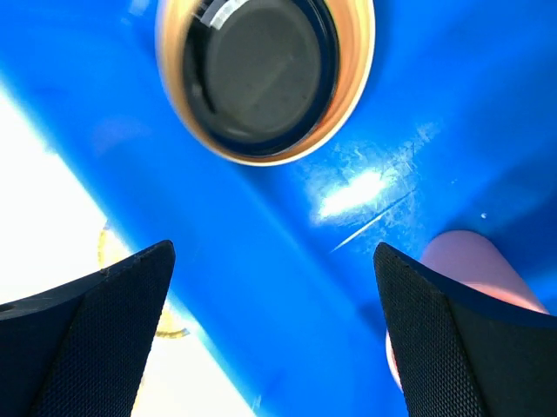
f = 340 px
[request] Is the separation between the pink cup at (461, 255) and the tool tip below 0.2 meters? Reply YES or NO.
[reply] YES
